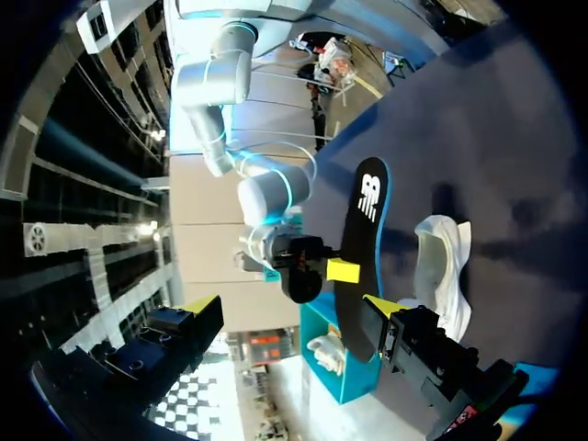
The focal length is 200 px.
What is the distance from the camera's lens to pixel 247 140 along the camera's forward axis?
2.072 m

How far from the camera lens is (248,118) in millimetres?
2114

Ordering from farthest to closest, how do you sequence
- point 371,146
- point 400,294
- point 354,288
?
point 371,146 → point 400,294 → point 354,288

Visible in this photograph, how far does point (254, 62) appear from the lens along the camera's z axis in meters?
2.086

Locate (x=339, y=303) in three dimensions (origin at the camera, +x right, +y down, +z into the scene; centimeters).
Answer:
(6.3, 10.5, 24.0)

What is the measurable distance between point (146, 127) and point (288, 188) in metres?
7.102

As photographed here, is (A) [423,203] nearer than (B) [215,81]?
No

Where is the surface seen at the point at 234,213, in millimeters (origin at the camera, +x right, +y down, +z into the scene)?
(-657, -133, 2154)

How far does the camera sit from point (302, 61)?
206.7 centimetres

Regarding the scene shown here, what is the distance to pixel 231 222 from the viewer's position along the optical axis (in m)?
2.160

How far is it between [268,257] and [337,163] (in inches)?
20.34

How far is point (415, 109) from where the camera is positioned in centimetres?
34.0

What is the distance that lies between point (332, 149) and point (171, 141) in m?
1.677

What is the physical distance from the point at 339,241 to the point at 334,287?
0.491 meters

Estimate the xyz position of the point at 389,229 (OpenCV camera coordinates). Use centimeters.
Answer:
(26.0, 1.1, 47.6)

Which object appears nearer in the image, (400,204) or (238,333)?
(400,204)

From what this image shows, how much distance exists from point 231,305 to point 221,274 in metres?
0.468

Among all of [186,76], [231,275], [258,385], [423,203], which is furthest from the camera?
[258,385]

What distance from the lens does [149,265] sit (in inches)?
214.80

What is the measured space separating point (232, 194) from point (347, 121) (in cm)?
151.6

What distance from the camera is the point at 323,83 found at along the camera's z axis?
1964 millimetres

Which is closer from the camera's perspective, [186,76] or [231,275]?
[186,76]

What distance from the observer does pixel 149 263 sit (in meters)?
5.479
